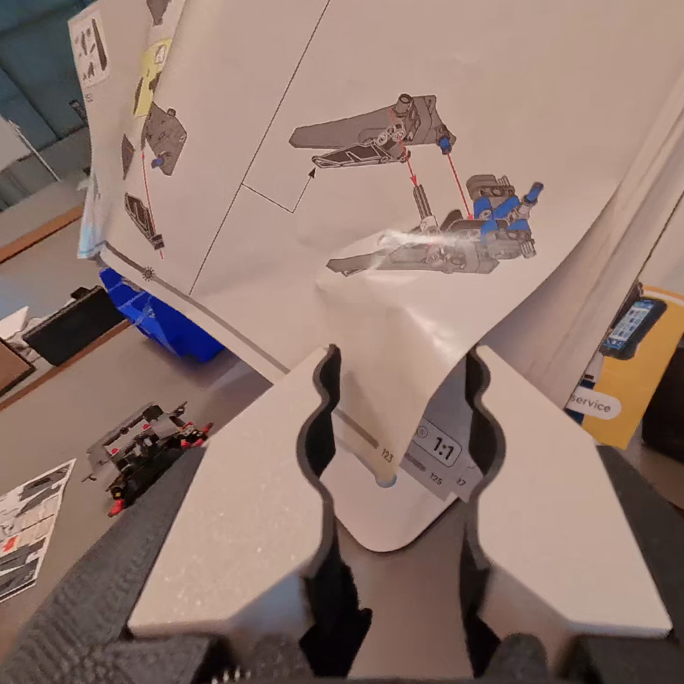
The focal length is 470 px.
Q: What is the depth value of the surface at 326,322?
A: It's roughly 0.170 metres from the lens.
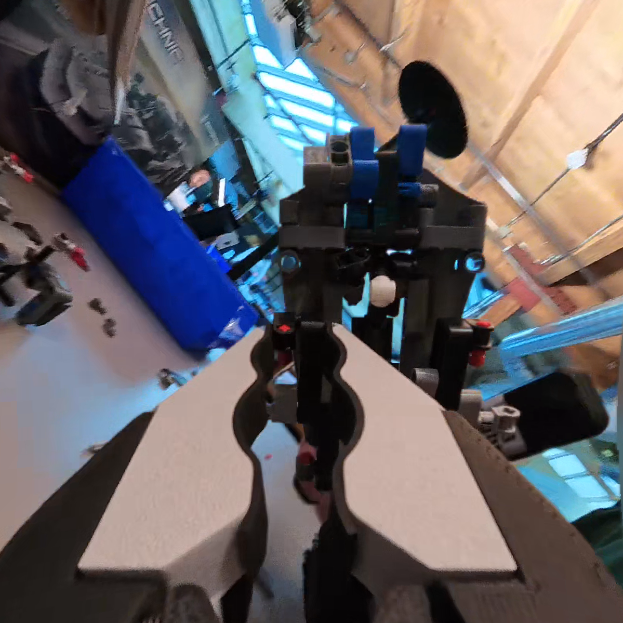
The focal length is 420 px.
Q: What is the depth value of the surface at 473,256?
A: It's roughly 0.147 metres from the lens.
